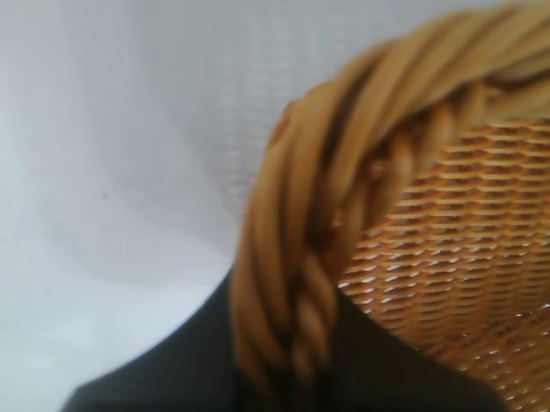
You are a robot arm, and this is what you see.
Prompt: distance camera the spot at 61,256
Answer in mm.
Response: The spot at 61,256 sits about 177 mm away.

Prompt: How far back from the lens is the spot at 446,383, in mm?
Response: Estimated at 58 mm.

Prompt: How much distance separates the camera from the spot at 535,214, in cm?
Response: The camera is 19.6 cm from the spot at 535,214.

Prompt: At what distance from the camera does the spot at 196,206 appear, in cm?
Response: About 18.8 cm from the camera.

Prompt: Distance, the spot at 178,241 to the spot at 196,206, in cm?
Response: Approximately 1.8 cm.

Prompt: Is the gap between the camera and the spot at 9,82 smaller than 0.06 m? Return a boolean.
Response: false

